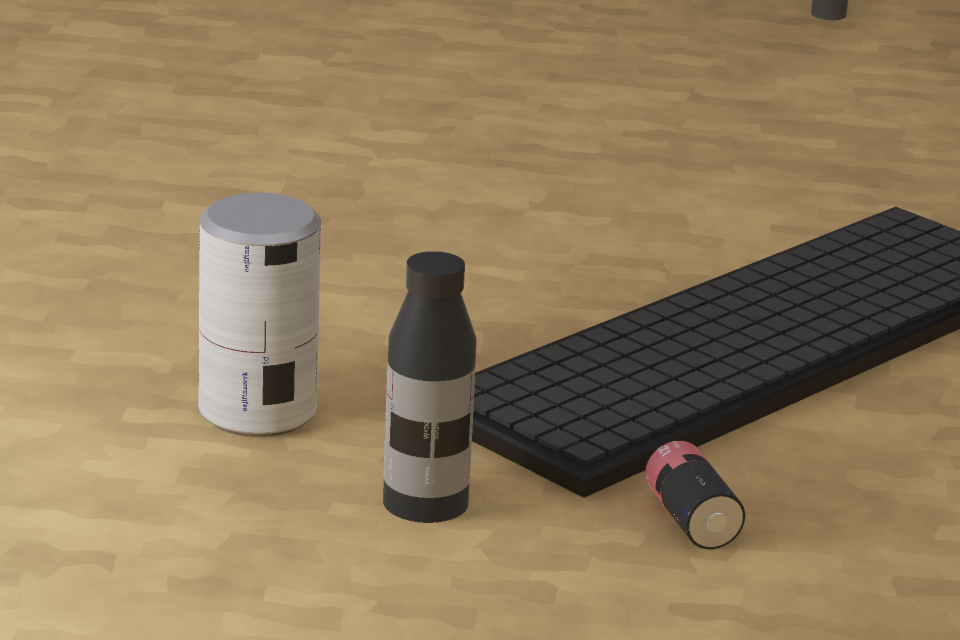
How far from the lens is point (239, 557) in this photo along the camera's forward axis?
150.6 cm

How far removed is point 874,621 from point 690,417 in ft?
0.68

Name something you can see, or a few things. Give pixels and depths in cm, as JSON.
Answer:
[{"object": "keyboard", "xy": [721, 352], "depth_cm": 171.3}, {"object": "can", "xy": [259, 313], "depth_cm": 159.1}]

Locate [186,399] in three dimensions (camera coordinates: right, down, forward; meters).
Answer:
(-0.166, 0.045, 1.665)

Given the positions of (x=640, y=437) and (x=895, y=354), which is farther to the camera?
(x=895, y=354)

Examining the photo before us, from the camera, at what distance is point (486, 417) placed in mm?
1631

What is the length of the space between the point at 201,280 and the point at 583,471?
23.3 cm

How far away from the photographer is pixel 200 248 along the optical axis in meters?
1.60

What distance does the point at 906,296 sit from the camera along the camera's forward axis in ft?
5.89

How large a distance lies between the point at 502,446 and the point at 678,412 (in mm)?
103

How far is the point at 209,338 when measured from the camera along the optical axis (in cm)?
161.0

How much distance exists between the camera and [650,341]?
172.2 cm

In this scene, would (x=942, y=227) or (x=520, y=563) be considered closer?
(x=520, y=563)

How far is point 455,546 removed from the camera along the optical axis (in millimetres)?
1526

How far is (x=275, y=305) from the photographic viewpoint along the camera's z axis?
159.1 cm

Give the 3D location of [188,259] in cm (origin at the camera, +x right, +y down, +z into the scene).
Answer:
(-18.2, -3.8, 184.0)

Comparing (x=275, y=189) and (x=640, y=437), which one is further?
(x=275, y=189)

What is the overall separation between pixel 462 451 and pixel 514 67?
27.20 inches
